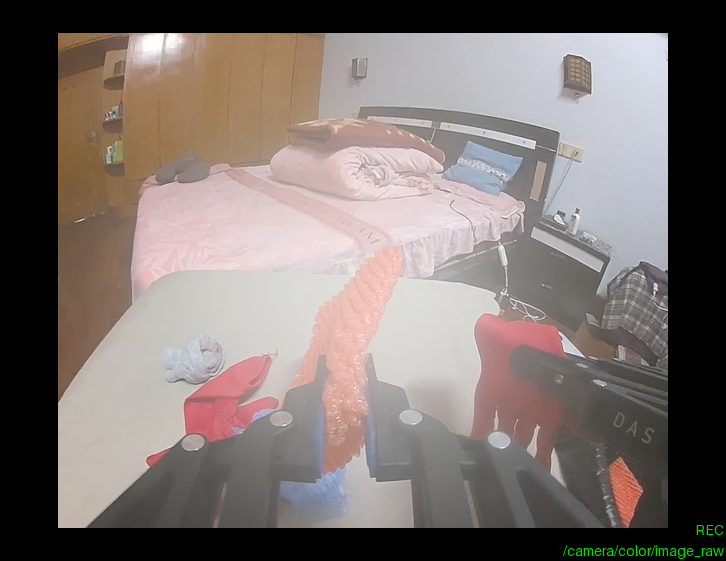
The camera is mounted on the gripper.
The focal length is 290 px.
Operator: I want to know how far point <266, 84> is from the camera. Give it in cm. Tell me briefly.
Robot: Point <266, 84> sits 251cm from the camera.
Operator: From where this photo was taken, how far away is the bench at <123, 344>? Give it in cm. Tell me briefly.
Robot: The bench at <123, 344> sits 27cm from the camera.
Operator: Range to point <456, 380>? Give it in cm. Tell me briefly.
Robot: From the lens, point <456, 380> is about 30cm away.
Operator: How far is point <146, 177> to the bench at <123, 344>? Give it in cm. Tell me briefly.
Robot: The distance from point <146, 177> to the bench at <123, 344> is 287cm.
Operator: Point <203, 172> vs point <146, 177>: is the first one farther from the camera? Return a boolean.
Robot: False
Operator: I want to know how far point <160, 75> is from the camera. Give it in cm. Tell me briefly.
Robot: The camera depth at point <160, 75> is 172cm.
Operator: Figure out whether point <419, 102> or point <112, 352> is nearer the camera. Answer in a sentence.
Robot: Out of point <112, 352> and point <419, 102>, closest to the camera is point <112, 352>.
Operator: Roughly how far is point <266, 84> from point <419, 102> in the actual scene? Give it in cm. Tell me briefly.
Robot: The Euclidean distance from point <266, 84> to point <419, 102> measures 173cm.
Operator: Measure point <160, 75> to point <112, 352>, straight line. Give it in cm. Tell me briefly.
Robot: The real-world distance between point <160, 75> and point <112, 352> is approximately 304cm.
